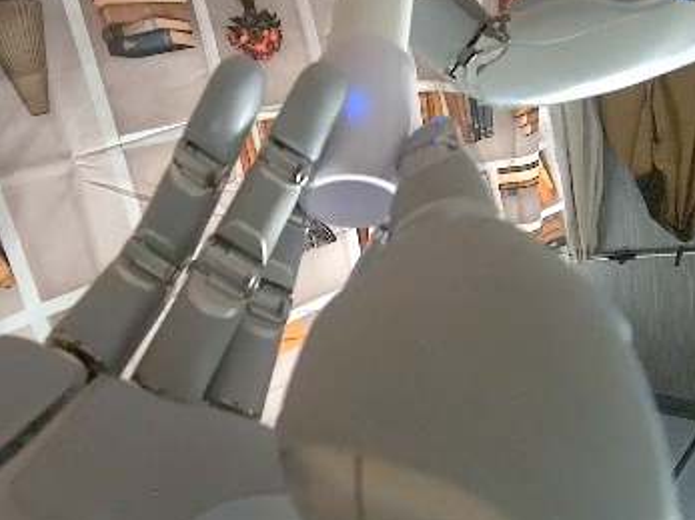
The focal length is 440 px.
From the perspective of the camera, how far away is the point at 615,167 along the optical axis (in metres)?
1.849

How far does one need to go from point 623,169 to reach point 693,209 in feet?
0.773

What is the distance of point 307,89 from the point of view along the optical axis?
0.389 feet

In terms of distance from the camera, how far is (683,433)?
6.299 ft

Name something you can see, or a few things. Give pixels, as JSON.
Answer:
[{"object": "rounded connector", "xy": [359, 125]}]

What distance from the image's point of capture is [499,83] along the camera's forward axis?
212 mm

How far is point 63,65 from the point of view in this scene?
49.8 cm

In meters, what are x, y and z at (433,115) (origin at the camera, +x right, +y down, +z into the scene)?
(0.153, -0.253, 0.927)

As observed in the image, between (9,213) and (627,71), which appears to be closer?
(627,71)

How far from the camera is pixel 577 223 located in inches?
73.38

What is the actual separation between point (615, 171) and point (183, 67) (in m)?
1.708

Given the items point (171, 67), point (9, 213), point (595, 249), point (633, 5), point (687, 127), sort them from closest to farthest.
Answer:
point (633, 5) → point (9, 213) → point (171, 67) → point (687, 127) → point (595, 249)

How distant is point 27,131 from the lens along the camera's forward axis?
1.547 feet

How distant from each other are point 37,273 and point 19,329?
0.215 ft

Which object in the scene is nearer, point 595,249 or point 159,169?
point 159,169

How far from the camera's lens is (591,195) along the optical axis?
1.877 metres

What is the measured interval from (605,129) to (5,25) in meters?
1.863

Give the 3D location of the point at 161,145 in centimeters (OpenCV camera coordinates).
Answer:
(-25.3, -14.4, 57.7)
